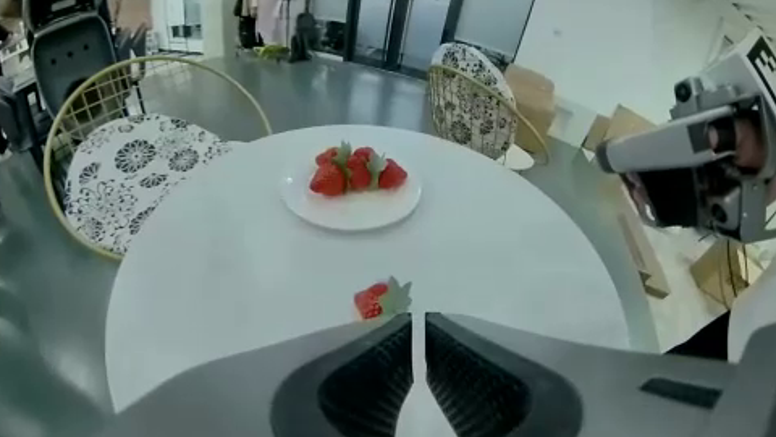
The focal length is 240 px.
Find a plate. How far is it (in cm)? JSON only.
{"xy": [356, 211], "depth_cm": 22.4}
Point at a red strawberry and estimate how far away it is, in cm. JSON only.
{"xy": [330, 182], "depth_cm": 22.5}
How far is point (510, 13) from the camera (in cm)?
266.7
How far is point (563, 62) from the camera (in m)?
2.50
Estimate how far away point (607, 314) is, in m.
0.19
